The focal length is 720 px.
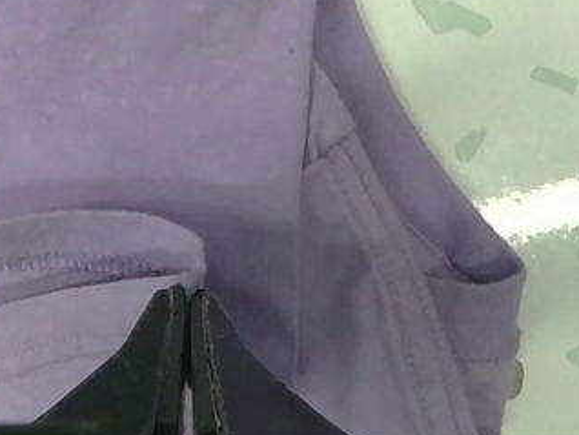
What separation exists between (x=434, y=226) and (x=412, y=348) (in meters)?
0.03

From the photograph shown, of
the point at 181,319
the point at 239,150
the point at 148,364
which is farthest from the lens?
the point at 239,150

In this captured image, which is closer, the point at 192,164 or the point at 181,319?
the point at 181,319

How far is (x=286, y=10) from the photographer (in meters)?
0.16

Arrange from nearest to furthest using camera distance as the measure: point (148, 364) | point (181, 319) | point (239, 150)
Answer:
point (148, 364) < point (181, 319) < point (239, 150)

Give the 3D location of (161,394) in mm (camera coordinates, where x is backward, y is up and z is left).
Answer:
(-89, -22, 16)

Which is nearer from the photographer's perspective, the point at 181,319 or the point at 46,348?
the point at 181,319

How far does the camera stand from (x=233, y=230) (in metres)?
0.17

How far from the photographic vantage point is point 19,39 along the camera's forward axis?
0.555 feet

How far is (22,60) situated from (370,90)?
8.5cm

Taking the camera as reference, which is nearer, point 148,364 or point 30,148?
point 148,364

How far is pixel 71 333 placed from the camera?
0.18m

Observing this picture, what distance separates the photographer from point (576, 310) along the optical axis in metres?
0.19

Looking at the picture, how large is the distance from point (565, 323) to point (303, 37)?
0.10 metres

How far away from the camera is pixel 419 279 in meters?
0.17

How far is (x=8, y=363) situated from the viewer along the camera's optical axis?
18.0 centimetres

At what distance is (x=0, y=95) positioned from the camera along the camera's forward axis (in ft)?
0.57

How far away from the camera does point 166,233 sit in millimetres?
169

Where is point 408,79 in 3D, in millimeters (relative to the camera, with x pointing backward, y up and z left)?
(-177, 33, -28)

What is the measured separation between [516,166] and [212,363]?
107 millimetres

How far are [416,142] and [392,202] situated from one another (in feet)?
0.05

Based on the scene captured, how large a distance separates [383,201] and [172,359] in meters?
0.08

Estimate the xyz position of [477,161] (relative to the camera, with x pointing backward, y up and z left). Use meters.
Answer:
(-0.180, 0.014, -0.045)
